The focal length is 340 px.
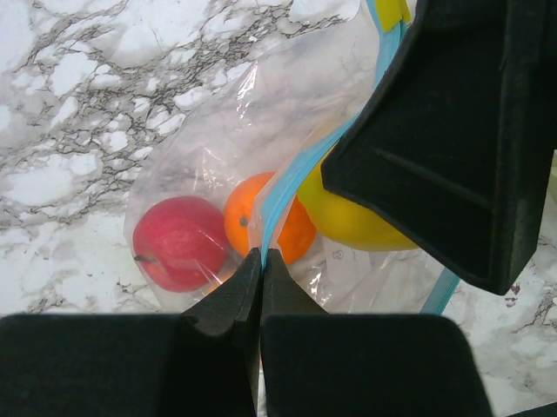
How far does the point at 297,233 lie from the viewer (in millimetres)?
255

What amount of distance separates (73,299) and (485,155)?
384 mm

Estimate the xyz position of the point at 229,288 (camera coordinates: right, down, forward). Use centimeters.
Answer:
(-1.5, 2.2, 9.6)

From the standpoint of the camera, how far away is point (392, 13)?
0.13 meters

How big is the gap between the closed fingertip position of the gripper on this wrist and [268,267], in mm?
32

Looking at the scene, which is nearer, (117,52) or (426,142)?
(426,142)

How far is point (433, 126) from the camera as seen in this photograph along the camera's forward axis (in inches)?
3.48

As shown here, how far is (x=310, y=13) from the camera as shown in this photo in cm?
32.9

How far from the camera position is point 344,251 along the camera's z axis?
30.6cm

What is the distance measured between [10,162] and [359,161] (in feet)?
1.34

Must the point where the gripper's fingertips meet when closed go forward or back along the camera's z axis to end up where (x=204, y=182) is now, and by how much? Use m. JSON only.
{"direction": "forward", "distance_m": 0.183}

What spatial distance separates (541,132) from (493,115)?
0.036ft

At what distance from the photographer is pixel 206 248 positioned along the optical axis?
25.9 cm

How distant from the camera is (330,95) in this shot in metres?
0.32

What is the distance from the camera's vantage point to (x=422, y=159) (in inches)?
3.78

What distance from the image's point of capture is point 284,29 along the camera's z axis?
0.33 m

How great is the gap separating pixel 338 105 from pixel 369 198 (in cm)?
21.7

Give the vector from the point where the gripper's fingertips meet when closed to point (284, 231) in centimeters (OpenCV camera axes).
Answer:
(0.9, -0.5, 10.1)

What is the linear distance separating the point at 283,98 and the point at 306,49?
0.172ft

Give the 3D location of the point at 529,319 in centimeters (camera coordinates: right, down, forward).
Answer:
(20.6, 8.8, 27.9)

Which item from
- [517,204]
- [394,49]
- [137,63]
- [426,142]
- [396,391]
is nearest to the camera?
[396,391]

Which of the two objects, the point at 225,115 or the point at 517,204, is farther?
the point at 225,115

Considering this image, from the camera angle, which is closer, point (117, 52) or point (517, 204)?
point (517, 204)

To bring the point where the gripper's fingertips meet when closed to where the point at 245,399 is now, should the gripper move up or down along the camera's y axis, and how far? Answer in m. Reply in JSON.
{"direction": "down", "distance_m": 0.019}

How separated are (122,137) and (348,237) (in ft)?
0.96

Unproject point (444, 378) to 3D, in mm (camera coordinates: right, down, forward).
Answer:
(14, 14, 29)

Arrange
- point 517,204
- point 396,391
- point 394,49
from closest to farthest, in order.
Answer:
point 396,391 → point 517,204 → point 394,49
